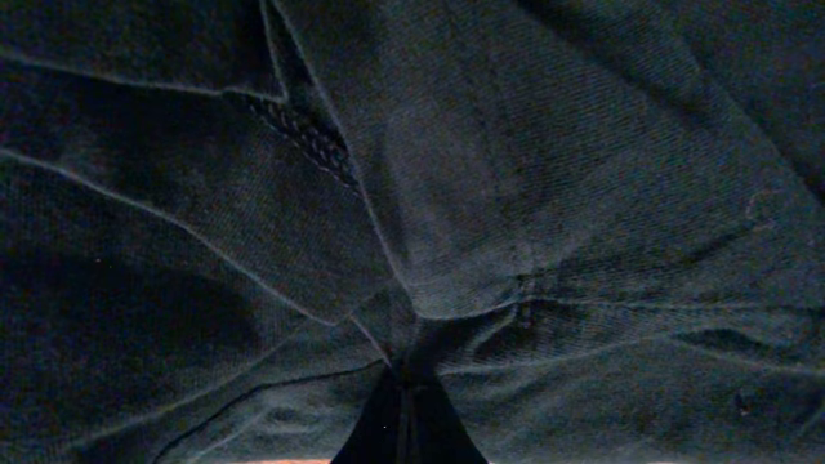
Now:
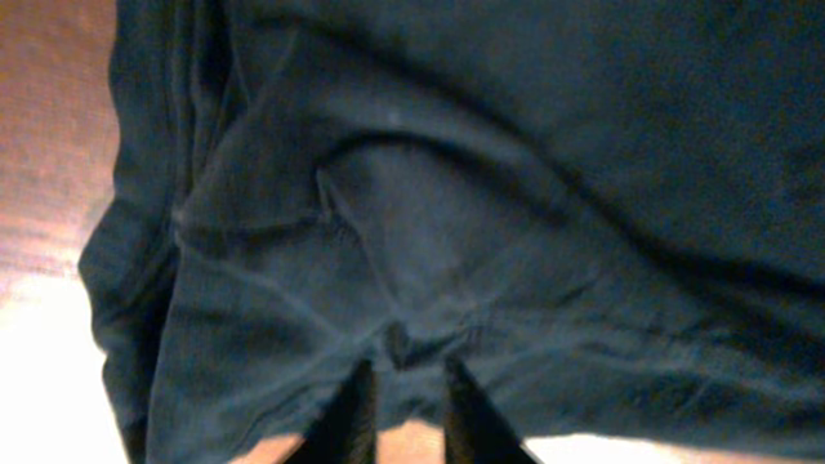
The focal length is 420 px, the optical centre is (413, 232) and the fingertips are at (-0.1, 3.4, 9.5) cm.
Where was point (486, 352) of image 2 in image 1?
[545, 343]
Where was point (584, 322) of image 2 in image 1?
[720, 297]
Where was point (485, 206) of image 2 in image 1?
[574, 86]
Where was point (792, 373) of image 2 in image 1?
out of view
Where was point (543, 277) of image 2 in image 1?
[662, 216]
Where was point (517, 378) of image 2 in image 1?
[567, 382]
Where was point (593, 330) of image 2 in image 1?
[733, 310]
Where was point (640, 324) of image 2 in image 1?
[809, 301]
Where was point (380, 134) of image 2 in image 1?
out of view
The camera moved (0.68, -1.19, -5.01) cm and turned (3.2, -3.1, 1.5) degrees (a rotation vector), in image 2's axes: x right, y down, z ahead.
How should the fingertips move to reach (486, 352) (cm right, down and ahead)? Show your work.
Same point in image 1: (545, 343)
Lens distortion: small
Corrected for the turn = (545, 343) rotated by (-3.2, 3.1, -1.5) degrees = (576, 367)
Shift in x = 576 - 486 = 90 px
Pixels from centre = 576 - 413 = 163 px
Depth = (focal length * move right - pixels from centre * move ahead) / shift = (420 * 0.68 - 163 * (-5.01)) / 90 = (285.6 - (-816.63)) / 90 = 1102.23 / 90 = 12.2 cm
Right of the camera = (x - centre x) * depth / focal length = (486 - 413) * 12.2 / 420 = 2.1 cm
Down from the camera = (y - centre y) * depth / focal length = (352 - 232) * 12.2 / 420 = 3.5 cm
From the fingertips = (right, down, depth) - fingertips = (2.1, 3.5, 12.2) - (-0.1, 3.4, 9.5) = (2.2, 0.1, 2.7) cm
Between the fingers? no
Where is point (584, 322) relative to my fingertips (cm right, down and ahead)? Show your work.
Same point in image 1: (720, 297)
Lens distortion: small
Corrected for the turn = (720, 297) rotated by (-3.2, 3.1, -1.5) degrees = (762, 316)
Shift in x = 762 - 584 = 178 px
Pixels from centre = 762 - 413 = 349 px
Depth = (focal length * move right - pixels from centre * move ahead) / shift = (420 * 0.68 - 349 * (-5.01)) / 178 = (285.6 - (-1748.49)) / 178 = 2034.09 / 178 = 11.4 cm
Right of the camera = (x - centre x) * depth / focal length = (584 - 413) * 11.4 / 420 = 4.6 cm
Down from the camera = (y - centre y) * depth / focal length = (322 - 232) * 11.4 / 420 = 2.4 cm
From the fingertips = (right, down, depth) - fingertips = (4.6, 2.4, 11.4) - (-0.1, 3.4, 9.5) = (4.7, -1.0, 1.9) cm
Between the fingers? no
